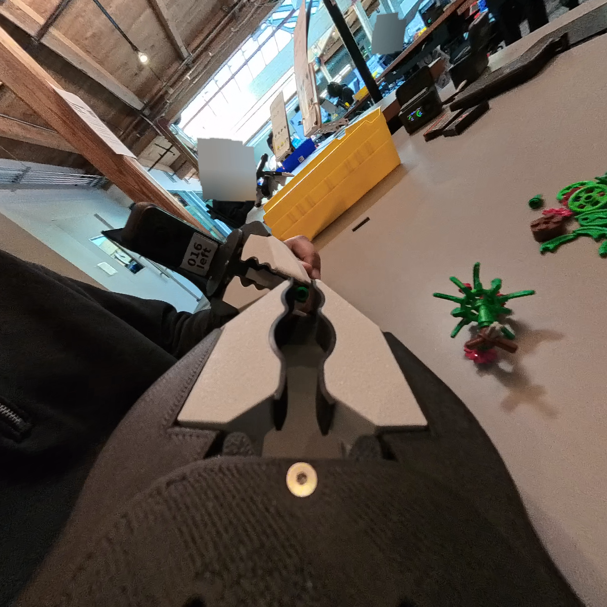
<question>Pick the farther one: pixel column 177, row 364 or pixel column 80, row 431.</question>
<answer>Pixel column 80, row 431</answer>
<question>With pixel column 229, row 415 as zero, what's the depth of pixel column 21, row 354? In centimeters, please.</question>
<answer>14.5 centimeters</answer>
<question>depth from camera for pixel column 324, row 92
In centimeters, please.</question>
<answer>447.4 centimeters</answer>
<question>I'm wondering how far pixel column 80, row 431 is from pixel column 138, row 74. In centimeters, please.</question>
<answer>654.0 centimeters</answer>
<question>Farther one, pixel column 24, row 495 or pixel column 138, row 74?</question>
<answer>Pixel column 138, row 74</answer>
